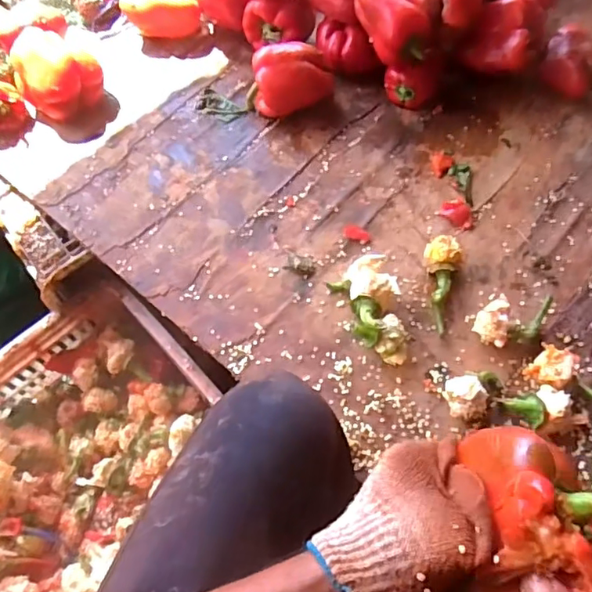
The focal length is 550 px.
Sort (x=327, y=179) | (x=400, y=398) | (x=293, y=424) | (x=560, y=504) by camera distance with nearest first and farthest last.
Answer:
1. (x=560, y=504)
2. (x=293, y=424)
3. (x=400, y=398)
4. (x=327, y=179)

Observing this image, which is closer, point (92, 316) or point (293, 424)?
point (293, 424)

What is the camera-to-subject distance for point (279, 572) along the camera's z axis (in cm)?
31.9

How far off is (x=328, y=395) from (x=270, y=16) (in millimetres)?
524

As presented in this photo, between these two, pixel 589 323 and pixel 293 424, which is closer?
pixel 293 424

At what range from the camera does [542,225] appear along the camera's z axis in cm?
65.2

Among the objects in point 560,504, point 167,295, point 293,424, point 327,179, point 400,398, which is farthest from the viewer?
point 327,179

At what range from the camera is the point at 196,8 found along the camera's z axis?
2.678ft

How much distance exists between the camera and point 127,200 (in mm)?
700

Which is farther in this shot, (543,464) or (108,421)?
(108,421)

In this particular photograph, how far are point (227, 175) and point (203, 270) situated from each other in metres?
0.14

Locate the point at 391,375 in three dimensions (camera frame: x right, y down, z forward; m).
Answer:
(0.099, 0.083, 0.575)

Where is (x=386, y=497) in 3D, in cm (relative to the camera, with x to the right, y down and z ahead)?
(5.4, 12.0, 32.6)

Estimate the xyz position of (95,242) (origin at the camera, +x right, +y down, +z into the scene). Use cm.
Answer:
(-24.5, -6.6, 67.3)

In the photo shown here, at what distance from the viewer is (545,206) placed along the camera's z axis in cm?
66.4

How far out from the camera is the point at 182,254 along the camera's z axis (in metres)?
0.66

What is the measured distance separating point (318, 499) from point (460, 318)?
26.8cm

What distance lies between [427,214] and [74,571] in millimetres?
581

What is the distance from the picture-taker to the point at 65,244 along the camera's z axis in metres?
0.71

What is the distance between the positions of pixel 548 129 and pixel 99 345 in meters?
0.67

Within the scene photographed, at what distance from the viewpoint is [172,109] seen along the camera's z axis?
77.6cm

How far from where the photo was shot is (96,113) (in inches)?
30.74

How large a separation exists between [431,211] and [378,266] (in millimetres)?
110
